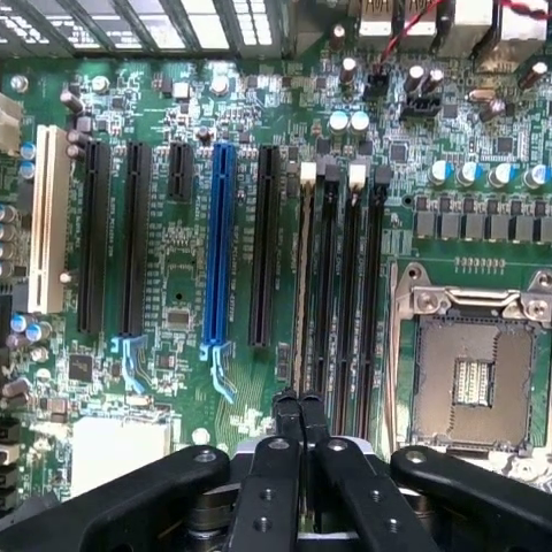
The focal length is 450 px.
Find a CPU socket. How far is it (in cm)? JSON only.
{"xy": [475, 381], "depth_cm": 19.9}
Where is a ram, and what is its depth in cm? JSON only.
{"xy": [303, 277], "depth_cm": 20.4}
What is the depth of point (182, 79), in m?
0.214
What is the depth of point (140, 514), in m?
0.085
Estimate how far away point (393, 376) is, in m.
0.202
